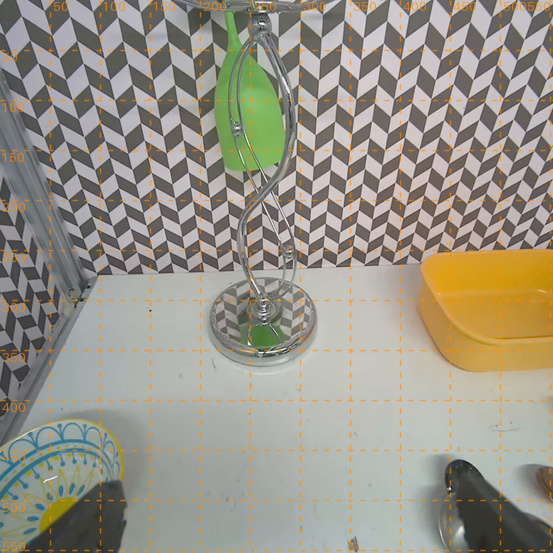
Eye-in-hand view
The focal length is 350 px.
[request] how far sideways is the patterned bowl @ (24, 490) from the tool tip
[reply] Left by 8.4 inches
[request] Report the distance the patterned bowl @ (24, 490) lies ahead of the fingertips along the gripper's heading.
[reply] 5.2 inches
